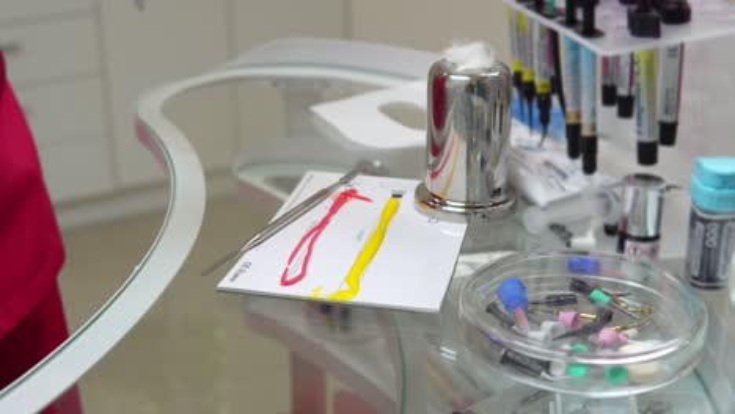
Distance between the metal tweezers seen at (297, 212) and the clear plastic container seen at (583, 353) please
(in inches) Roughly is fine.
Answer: 7 in
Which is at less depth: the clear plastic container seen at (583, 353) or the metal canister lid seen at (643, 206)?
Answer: the clear plastic container
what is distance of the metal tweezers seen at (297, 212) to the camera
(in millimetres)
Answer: 734 mm
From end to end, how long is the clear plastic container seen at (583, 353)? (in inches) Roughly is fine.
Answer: 4 in
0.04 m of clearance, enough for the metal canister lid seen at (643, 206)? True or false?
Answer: true
